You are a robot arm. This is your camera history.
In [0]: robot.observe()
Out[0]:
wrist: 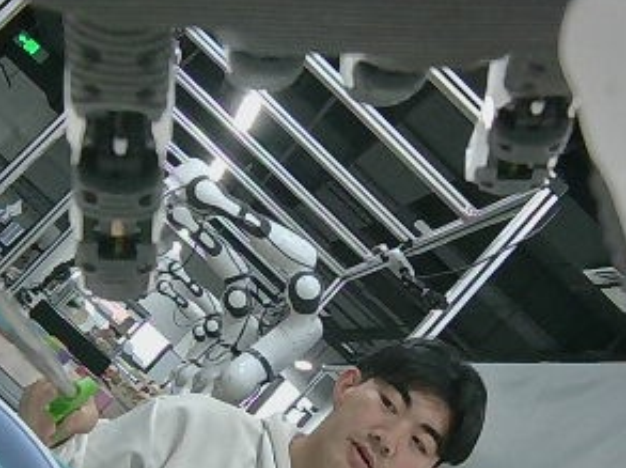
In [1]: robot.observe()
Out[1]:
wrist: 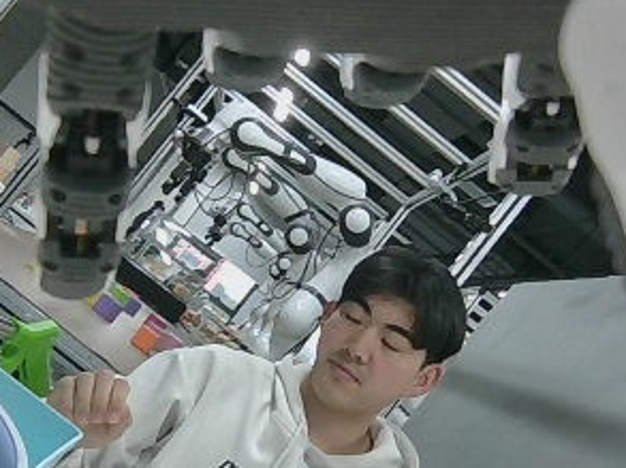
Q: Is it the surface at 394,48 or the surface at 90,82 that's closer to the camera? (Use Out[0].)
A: The surface at 394,48
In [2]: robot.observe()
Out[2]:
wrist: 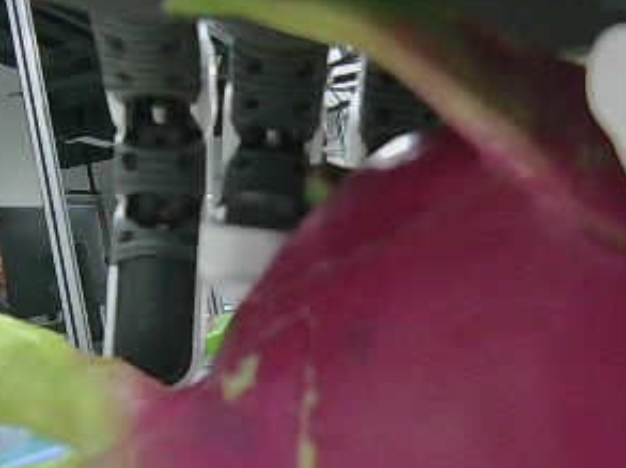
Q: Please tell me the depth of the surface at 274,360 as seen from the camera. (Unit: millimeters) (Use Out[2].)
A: 104 millimetres
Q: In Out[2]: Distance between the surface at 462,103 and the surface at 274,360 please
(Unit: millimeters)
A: 33 millimetres
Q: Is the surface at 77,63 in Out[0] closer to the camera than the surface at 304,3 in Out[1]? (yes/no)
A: No
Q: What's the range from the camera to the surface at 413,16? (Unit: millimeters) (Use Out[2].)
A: 91 millimetres
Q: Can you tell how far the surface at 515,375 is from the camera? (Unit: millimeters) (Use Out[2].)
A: 90 millimetres
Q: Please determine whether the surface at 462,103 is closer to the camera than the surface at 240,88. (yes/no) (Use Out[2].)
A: Yes
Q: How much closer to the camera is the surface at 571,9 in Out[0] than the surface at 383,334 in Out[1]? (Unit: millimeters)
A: 1280 millimetres
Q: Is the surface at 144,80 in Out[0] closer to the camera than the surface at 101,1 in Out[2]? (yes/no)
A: No
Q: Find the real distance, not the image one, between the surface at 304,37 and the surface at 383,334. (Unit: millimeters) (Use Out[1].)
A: 1276 millimetres
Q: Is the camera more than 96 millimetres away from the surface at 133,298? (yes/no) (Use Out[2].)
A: Yes
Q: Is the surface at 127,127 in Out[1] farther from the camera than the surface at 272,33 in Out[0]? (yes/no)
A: Yes
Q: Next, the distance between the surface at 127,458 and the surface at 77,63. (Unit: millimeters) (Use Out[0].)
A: 1253 millimetres
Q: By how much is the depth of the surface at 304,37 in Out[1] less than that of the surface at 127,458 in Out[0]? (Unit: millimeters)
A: 1224 millimetres
